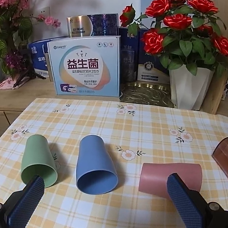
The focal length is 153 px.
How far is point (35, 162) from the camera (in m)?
0.238
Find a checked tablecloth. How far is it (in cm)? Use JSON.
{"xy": [118, 226], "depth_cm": 21.6}
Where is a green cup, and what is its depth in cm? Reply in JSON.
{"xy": [38, 162], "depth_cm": 23.8}
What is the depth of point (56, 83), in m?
0.591
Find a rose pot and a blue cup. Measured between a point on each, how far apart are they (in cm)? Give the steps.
Rose pot: at (190, 88), depth: about 42.7 cm
Blue cup: at (96, 167), depth: about 22.8 cm
Difference in the image plane: about 35.0 cm
Depth difference = 42.7 - 22.8 = 19.9 cm
Total distance = sqrt(difference in the image plane^2 + depth difference^2) = sqrt(35.0^2 + 19.9^2) = 40.3 cm
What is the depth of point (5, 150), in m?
0.348
